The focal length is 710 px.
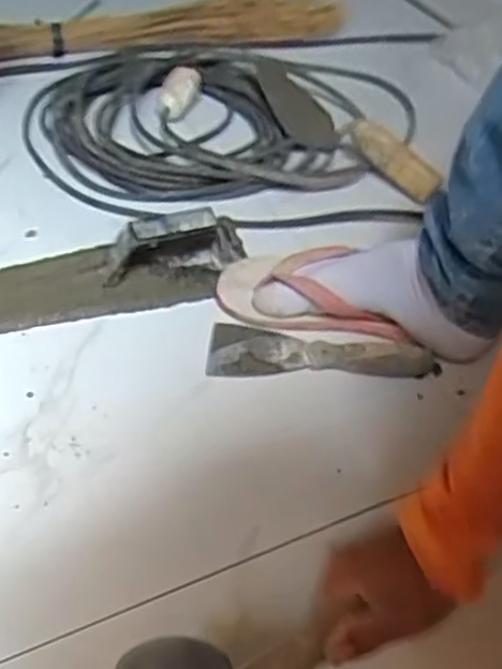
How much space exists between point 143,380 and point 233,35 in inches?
28.39

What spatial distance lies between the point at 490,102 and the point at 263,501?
1.092ft

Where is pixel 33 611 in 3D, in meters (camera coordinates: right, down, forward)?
(-0.159, 0.204, 0.480)

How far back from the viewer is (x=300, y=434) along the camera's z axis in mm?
654

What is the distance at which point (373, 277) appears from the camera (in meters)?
0.719

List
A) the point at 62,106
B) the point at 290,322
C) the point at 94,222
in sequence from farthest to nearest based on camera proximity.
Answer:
the point at 62,106, the point at 94,222, the point at 290,322

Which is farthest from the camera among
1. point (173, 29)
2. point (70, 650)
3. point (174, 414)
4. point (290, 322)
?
point (173, 29)

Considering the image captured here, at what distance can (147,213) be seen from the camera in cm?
88.8

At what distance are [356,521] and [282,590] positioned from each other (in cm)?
8.9

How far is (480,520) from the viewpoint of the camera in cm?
42.1

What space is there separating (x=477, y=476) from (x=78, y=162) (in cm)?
66.6

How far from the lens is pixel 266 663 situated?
36.5 centimetres

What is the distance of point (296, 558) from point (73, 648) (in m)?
0.188

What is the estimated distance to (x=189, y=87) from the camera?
3.452ft

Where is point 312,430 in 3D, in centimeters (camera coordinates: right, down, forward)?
(5.5, 9.0, 65.8)

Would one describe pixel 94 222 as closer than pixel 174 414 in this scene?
No

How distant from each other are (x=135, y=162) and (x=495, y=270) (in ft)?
1.463

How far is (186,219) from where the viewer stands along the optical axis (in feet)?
2.521

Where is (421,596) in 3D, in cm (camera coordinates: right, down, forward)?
(10.1, 15.6, 41.8)

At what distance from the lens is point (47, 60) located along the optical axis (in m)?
1.132

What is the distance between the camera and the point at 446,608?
41.9cm

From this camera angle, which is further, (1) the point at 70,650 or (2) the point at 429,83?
(2) the point at 429,83

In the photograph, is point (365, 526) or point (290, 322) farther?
point (290, 322)
